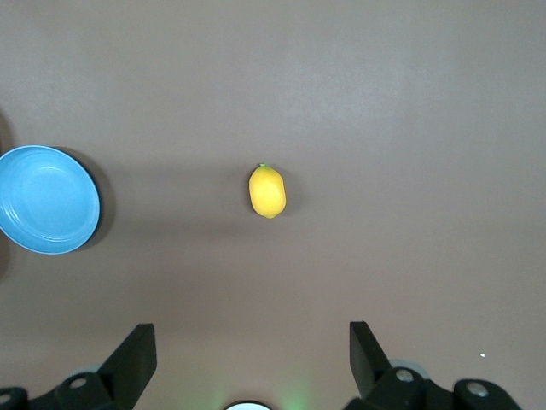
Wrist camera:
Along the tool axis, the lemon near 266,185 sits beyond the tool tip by 387 mm.
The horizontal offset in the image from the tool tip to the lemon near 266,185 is 1 mm right.
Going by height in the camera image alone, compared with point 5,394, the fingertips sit higher.
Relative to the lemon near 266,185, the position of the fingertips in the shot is lower.
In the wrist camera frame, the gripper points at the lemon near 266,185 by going up.
